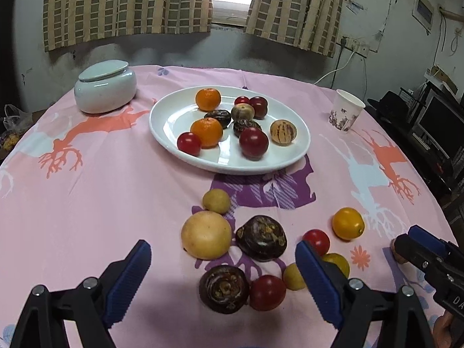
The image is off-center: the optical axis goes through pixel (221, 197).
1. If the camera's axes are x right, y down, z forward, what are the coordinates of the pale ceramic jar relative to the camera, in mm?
(-212, -182, 300)
